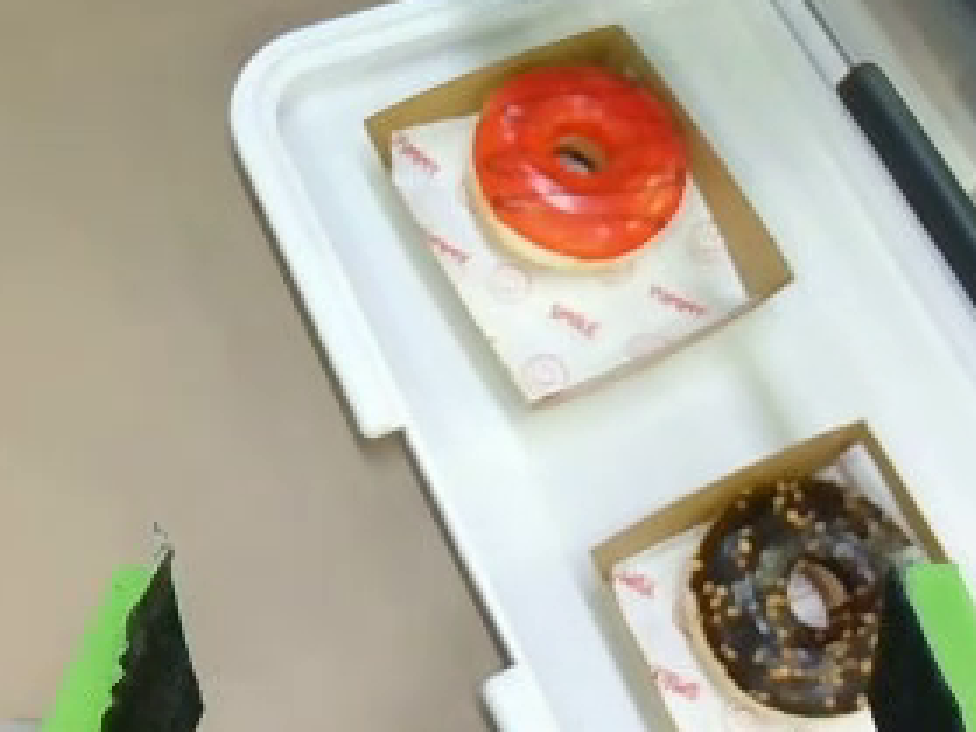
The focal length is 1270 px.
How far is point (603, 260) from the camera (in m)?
0.505
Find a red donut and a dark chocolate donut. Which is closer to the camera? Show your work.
Red donut: at (578, 152), depth ~ 52.3 cm
Dark chocolate donut: at (809, 530), depth ~ 45.6 cm
Comparison: 45.6 < 52.3
Closer: dark chocolate donut
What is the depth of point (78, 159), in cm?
52.3
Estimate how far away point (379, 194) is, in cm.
52.2
